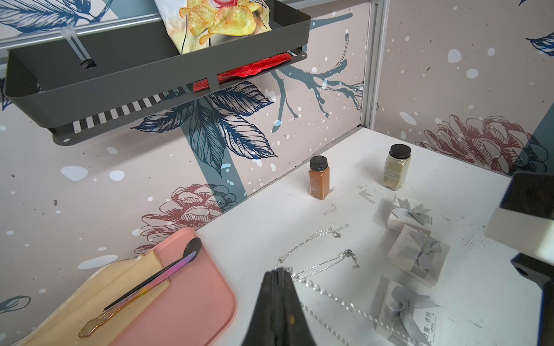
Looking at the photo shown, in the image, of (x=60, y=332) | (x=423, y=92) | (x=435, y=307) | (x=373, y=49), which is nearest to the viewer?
(x=435, y=307)

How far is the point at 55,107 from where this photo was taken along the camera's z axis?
0.668 ft

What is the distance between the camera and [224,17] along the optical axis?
0.969 feet

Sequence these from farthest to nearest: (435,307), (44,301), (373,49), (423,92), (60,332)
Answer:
(373,49) → (423,92) → (44,301) → (60,332) → (435,307)

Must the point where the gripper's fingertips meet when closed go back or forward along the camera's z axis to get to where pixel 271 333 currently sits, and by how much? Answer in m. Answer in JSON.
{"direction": "back", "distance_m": 0.034}

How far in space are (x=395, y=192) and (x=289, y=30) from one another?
429 mm

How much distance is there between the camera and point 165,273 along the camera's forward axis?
42.1 cm

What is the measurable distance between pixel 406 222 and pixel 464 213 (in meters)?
0.153

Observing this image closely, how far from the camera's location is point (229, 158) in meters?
0.535

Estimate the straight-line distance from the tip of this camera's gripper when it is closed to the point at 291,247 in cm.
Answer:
35.6

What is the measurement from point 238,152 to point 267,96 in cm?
16.6

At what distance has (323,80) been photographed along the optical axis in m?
0.622

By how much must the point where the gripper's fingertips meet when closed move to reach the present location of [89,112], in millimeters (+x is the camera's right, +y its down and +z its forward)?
(-213, -111, 127)

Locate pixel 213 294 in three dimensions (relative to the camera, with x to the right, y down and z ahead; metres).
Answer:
(-0.121, 0.230, 0.380)

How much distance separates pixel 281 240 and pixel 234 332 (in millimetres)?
178

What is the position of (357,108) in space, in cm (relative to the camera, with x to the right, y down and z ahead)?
(32.2, -22.4, 76.9)

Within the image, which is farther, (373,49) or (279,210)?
(373,49)

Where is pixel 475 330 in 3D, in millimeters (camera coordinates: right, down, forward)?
(292, 221, 283)

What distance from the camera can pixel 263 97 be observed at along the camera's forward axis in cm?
52.8

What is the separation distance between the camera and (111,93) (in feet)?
0.736

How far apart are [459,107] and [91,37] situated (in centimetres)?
83.3

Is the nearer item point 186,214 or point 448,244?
point 448,244

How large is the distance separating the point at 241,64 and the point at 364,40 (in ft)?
1.823

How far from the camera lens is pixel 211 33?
28.2 cm

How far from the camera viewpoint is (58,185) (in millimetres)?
351

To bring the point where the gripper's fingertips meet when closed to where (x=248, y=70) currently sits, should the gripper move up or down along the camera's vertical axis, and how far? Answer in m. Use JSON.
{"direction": "up", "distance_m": 0.200}
